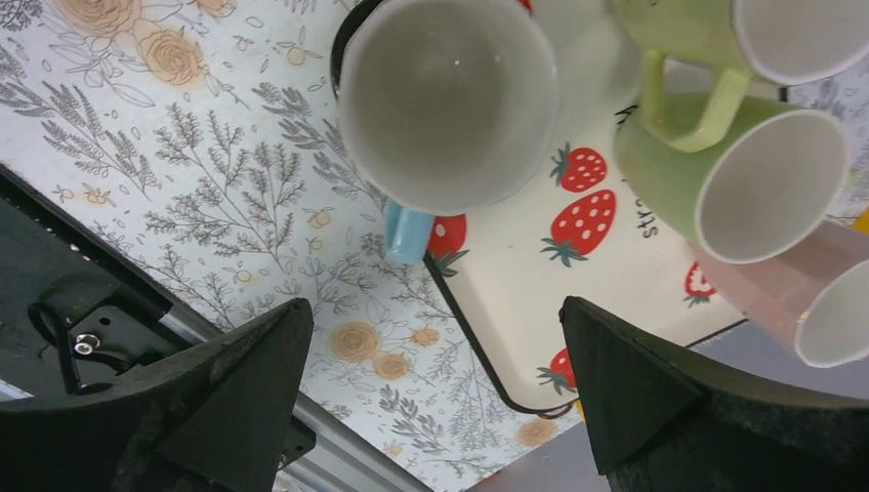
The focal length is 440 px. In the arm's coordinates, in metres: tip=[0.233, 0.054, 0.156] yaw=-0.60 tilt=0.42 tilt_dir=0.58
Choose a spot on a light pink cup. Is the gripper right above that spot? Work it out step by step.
Light pink cup: at (797, 291)
Spot straight below the gripper: (417, 240)
Gap right in the image ≈ 0.216 m
Gap up in the image ≈ -0.054 m
Image right, in the arm's axes = (cos(yaw), sin(yaw)) = (cos(-0.60), sin(-0.60)) = (0.825, -0.565)
Image up, in the arm's axes = (-sin(yaw), cos(yaw)) = (0.565, 0.825)
Move = gap right × image right + gap up × image up = 0.216 × (0.825, -0.565) + (-0.054) × (0.565, 0.825) = (0.148, -0.167) m
New position = tip + move = (0.233, 0.054) + (0.148, -0.167) = (0.381, -0.113) m
Length of the move = √(0.148² + (-0.167)²) = 0.223 m
Lined up (within 0.02 m)? 0.223 ≥ 0.02, so no
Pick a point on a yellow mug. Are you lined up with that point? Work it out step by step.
Yellow mug: at (788, 41)
Spot straight below the gripper: (417, 240)
Gap right in the image ≈ 0.157 m
Gap up in the image ≈ 0.076 m
Image right, in the arm's axes = (cos(yaw), sin(yaw)) = (cos(-0.60), sin(-0.60)) = (0.825, -0.565)
Image up, in the arm's axes = (-sin(yaw), cos(yaw)) = (0.565, 0.825)
Move = gap right × image right + gap up × image up = 0.157 × (0.825, -0.565) + 0.076 × (0.565, 0.825) = (0.172, -0.026) m
New position = tip + move = (0.233, 0.054) + (0.172, -0.026) = (0.405, 0.028) m
Length of the move = √(0.172² + (-0.026)²) = 0.174 m
Lined up (within 0.02 m)? 0.174 ≥ 0.02, so no
